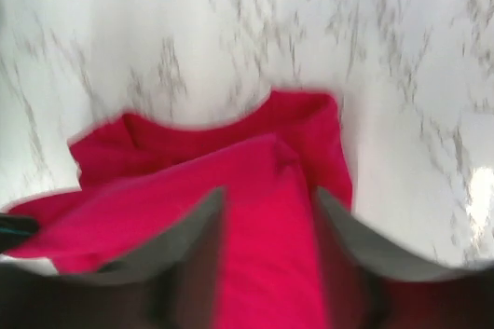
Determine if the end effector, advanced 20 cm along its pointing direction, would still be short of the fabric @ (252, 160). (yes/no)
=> no
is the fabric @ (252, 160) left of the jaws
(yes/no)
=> yes
